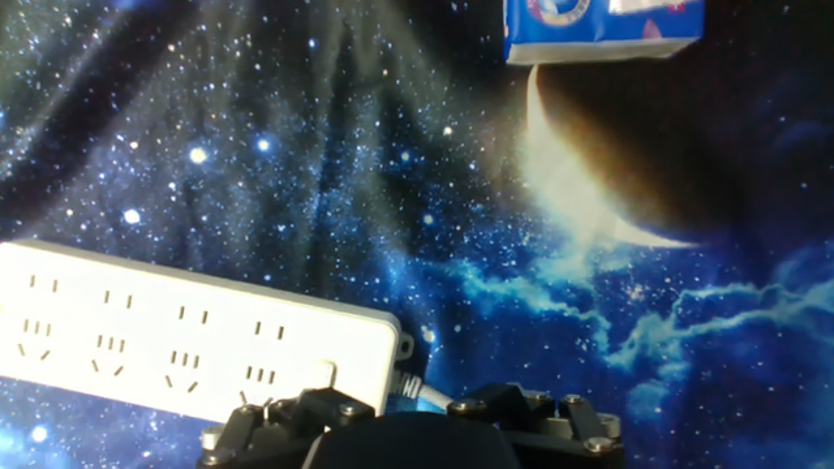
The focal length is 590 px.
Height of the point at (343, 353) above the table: 3 cm
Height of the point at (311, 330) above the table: 3 cm
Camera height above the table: 33 cm
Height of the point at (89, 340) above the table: 3 cm
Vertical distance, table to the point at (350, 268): 0 cm
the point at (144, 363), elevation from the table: 3 cm
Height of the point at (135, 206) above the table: 0 cm
